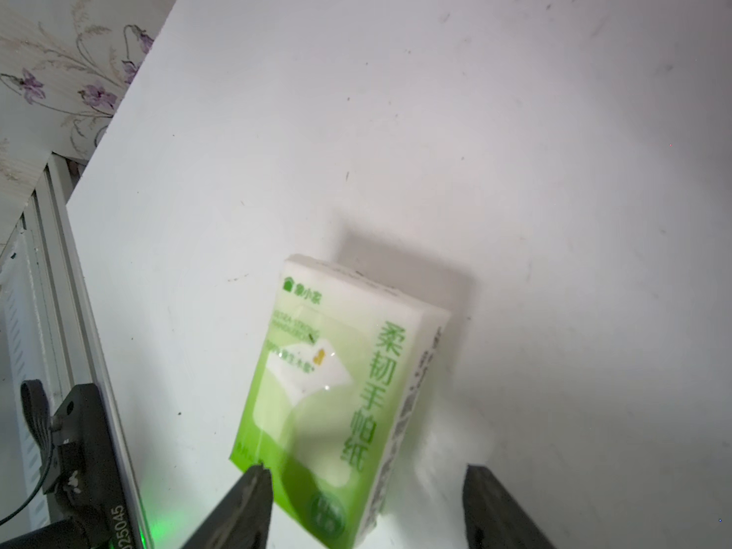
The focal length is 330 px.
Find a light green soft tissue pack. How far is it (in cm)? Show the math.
Position in the image: (353, 339)
Edge pixels: (286, 511), (370, 280)
Apparent span = √((370 − 286)² + (511 − 280)²) = 246 px
Real span ≈ 6.9 cm
Distance from the camera = focal length × real span ÷ apparent span = 330 × 6.9 ÷ 246 = 9.3 cm
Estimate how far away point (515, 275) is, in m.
0.10
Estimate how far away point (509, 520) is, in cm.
7.3
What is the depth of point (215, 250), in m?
0.17
